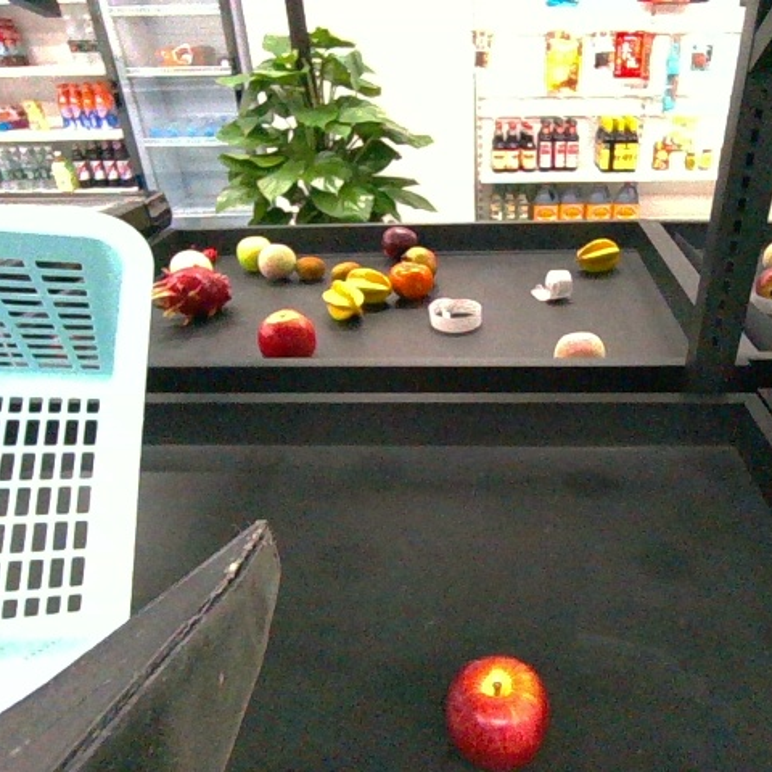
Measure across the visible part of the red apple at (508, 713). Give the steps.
Physical span: about 7.6 cm
Opposite edges: (446, 713), (549, 713)
Span in the image = 549 - 446 = 103 px
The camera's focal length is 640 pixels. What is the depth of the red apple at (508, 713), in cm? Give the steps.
Distance from the camera = focal length * physical span / span in the image = 640 * 7.6 / 103 = 47.2 cm
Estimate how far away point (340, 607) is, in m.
0.622
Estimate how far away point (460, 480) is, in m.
0.787
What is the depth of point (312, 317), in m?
1.210
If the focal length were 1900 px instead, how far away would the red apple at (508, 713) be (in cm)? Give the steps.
Distance from the camera = focal length * physical span / span in the image = 1900 * 7.6 / 103 = 140.2 cm
